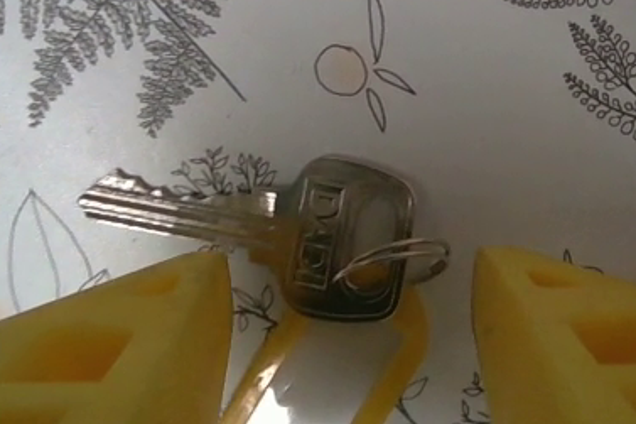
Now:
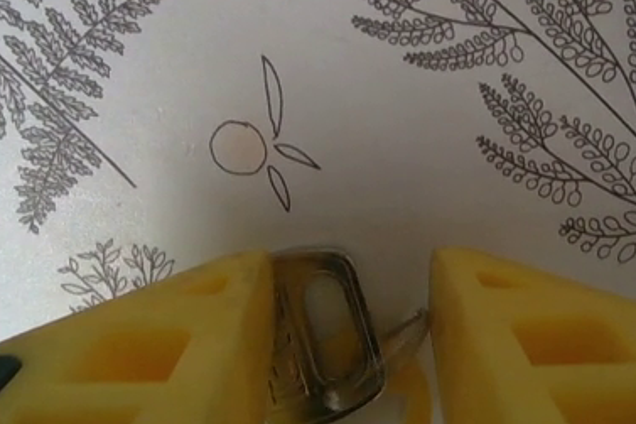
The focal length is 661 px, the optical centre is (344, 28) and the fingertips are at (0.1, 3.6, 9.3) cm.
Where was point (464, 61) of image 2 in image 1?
[556, 1]
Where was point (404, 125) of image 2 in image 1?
[495, 58]
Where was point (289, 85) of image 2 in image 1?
[391, 14]
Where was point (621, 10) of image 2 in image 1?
out of view
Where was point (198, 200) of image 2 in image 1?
[300, 116]
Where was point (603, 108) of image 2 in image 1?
out of view
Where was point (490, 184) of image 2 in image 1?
[574, 119]
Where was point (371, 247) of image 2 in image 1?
[455, 170]
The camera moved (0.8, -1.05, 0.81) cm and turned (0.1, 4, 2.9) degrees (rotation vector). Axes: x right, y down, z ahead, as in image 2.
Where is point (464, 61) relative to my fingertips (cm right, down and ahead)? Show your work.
Match in image 1: (556, 1)
Lens distortion: small
With the camera's turn undone = (556, 1) rotated by (-0.1, -4, -2.9) degrees = (505, -7)
Shift in y = -7 − 61 = -68 px
Pixels from centre = -7 − 28 = -35 px
Depth = (focal length × move down − pixels from centre × move ahead) / shift = (661 × (-1.05) − (-35) × 0.81) / (-68) = (-694.05 − (-28.35)) / (-68) = -665.7 / (-68) = 9.8 cm
Right of the camera = (x − centre x) × depth / focal length = (464 − 344) × 9.8 / 661 = 1.8 cm
Down from the camera = (y − centre y) × depth / focal length = (61 − 28) × 9.8 / 661 = 0.5 cm
From the fingertips = (right, down, depth) − fingertips = (1.8, 0.5, 9.8) − (0.1, 3.6, 9.3) = (1.7, -3.1, 0.5) cm
Between the fingers? no
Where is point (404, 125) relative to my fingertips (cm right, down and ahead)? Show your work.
Match in image 1: (495, 58)
Lens distortion: small
With the camera's turn undone = (495, 58) rotated by (-0.1, -4, -2.9) degrees = (448, 52)
Shift in y = 52 − 125 = -73 px
Pixels from centre = 52 − 28 = 24 px
Depth = (focal length × move down − pixels from centre × move ahead) / shift = (661 × (-1.05) − 24 × 0.81) / (-73) = (-694.05 − 19.44) / (-73) = -713.49 / (-73) = 9.8 cm
Right of the camera = (x − centre x) × depth / focal length = (404 − 344) × 9.8 / 661 = 0.9 cm
Down from the camera = (y − centre y) × depth / focal length = (125 − 28) × 9.8 / 661 = 1.4 cm
From the fingertips = (right, down, depth) − fingertips = (0.9, 1.4, 9.8) − (0.1, 3.6, 9.3) = (0.8, -2.2, 0.5) cm
Between the fingers? maybe
